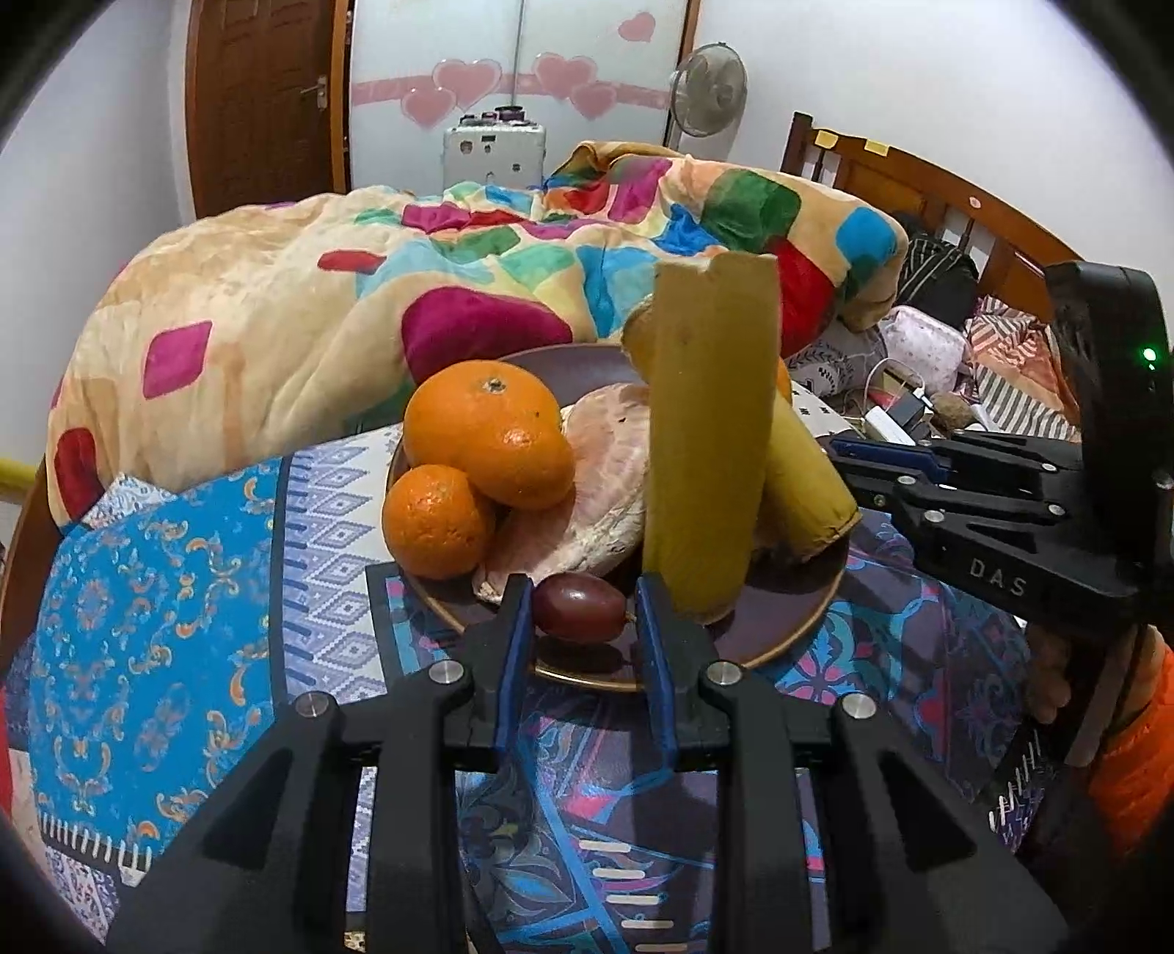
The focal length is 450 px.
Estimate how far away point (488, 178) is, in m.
1.310
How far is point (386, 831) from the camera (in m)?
0.041
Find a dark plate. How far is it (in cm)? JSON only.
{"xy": [778, 624], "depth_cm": 13.7}
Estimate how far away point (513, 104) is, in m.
1.392
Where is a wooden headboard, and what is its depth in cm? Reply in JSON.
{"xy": [918, 191], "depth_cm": 84.0}
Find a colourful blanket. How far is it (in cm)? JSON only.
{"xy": [441, 287], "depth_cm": 34.8}
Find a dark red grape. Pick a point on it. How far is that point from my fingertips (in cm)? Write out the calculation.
Where the fingertips would meet: pixel (587, 591), depth ≈ 13.1 cm
Dark red grape: pixel (578, 606), depth ≈ 11.2 cm
Forward = object depth - fingertip depth = 11.2 - 13.1 = -1.9 cm
Right of the fingertips ≈ -0.2 cm
Down from the fingertips ≈ -0.1 cm
Total distance = √(forward² + right² + down²) = √((-1.9)² + (-0.2)² + (-0.1)²) = 1.9 cm
